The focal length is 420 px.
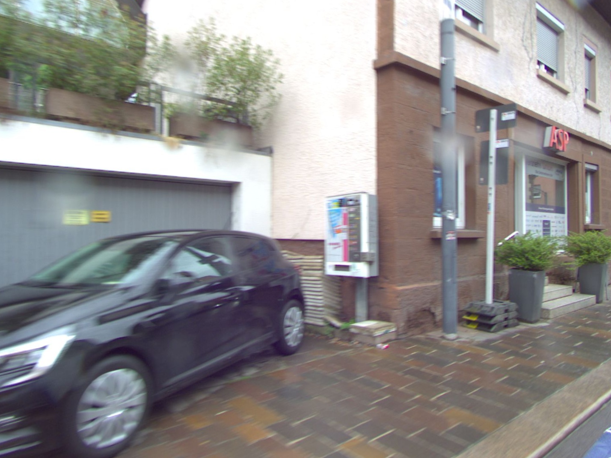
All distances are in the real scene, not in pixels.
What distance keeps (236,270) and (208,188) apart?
10.3ft

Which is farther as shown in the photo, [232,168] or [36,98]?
[232,168]

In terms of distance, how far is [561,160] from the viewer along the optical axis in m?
10.0

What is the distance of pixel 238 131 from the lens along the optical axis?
715cm

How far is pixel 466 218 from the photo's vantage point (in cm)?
702

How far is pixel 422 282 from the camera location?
5.84 metres

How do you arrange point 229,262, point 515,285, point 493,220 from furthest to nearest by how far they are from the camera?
point 515,285 → point 493,220 → point 229,262

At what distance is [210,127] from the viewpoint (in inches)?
267

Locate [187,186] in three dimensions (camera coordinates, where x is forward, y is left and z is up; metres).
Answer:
(6.62, 1.87, 0.65)

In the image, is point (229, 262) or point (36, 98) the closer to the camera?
point (229, 262)

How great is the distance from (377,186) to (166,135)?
309cm

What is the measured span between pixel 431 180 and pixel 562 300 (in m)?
3.31

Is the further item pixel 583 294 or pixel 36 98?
pixel 583 294

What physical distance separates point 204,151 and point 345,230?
2.60 meters

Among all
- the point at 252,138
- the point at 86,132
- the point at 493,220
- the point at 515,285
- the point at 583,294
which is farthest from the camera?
the point at 583,294

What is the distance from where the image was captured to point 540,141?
8.45 metres

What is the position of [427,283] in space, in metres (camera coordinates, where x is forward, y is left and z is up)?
(5.87, -1.63, -0.71)

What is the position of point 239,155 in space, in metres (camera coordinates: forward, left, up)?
(6.97, 1.10, 1.18)

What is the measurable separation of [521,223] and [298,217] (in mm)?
4091

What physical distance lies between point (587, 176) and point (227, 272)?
983 cm

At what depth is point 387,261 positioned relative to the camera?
18.5 ft

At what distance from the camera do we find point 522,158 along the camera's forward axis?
868 centimetres

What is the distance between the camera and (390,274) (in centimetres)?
562
